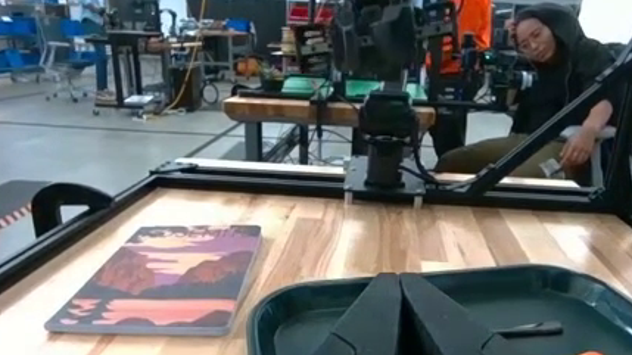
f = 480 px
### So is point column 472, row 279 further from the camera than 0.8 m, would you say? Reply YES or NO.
NO.

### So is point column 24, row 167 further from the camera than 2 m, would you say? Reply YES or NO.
YES.

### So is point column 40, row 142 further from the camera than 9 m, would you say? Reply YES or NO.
NO.

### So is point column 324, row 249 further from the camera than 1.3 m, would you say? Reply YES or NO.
NO.

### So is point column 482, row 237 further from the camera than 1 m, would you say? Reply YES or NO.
NO.

